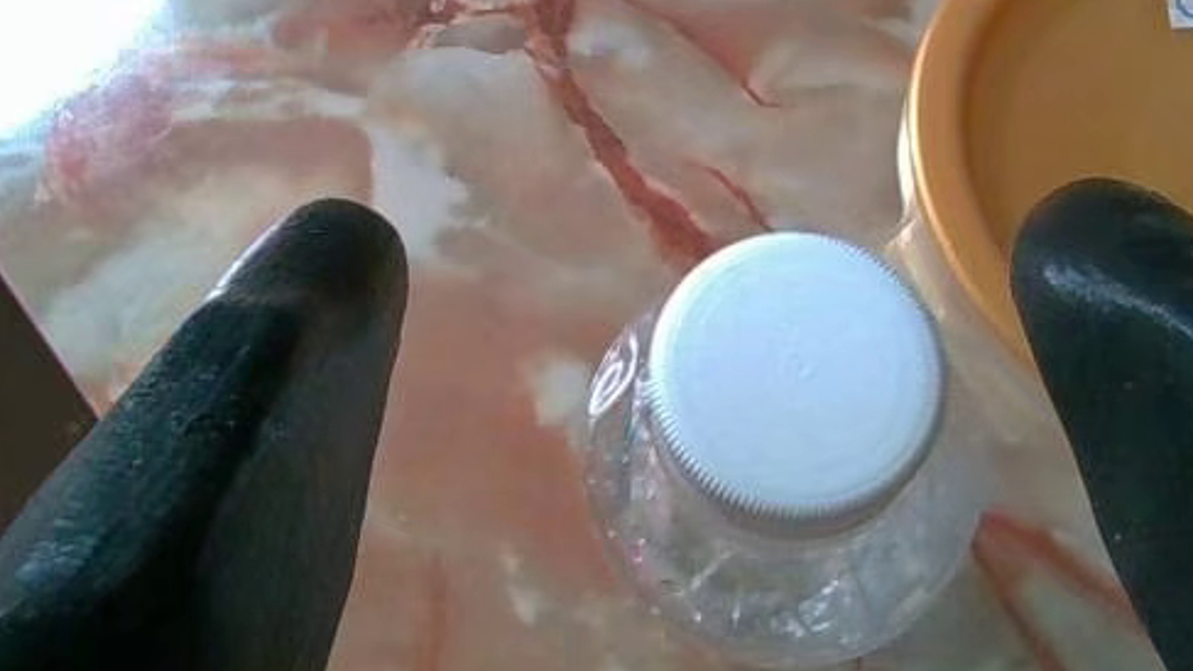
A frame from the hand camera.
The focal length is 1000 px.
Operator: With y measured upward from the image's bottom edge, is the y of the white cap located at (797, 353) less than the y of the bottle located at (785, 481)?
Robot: No
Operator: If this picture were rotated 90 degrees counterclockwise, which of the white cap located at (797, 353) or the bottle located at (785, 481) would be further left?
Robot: The white cap
